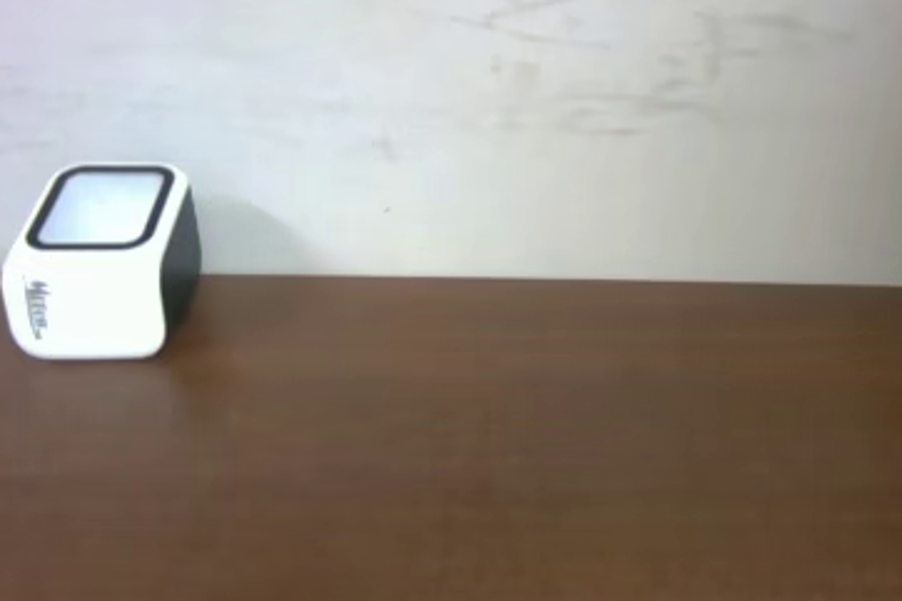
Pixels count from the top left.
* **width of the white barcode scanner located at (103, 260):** 11.6 centimeters
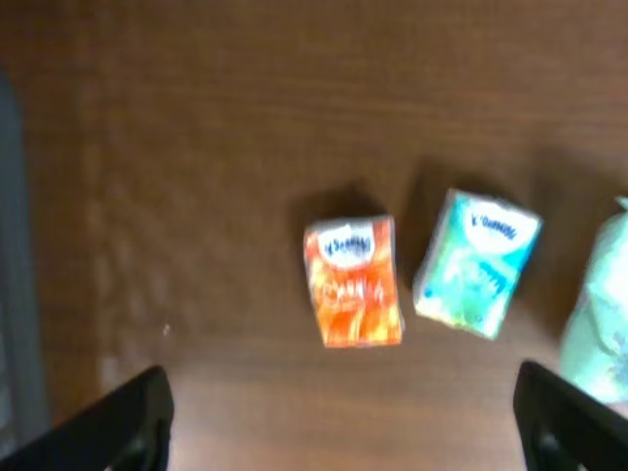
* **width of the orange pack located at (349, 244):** 5.2 centimeters
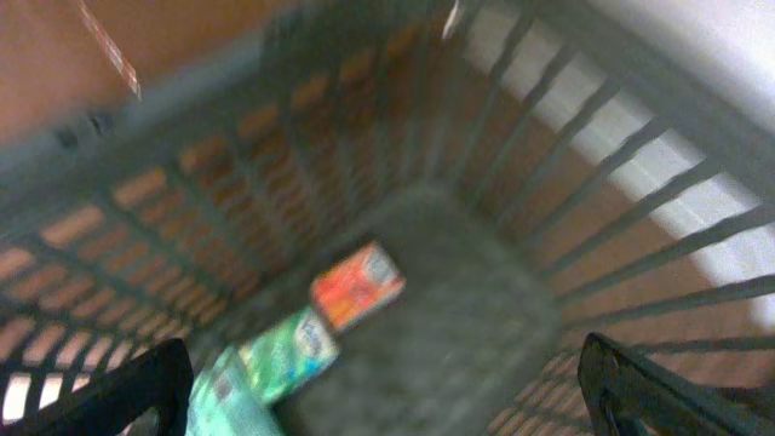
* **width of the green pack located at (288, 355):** 5.5 centimeters
